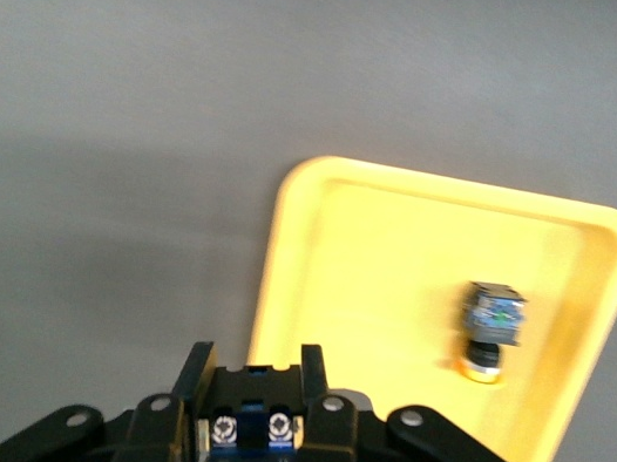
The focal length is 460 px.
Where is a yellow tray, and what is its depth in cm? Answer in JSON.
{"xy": [377, 246], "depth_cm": 36.2}
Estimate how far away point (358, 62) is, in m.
0.32
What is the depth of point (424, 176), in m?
0.32
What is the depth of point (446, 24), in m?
0.32
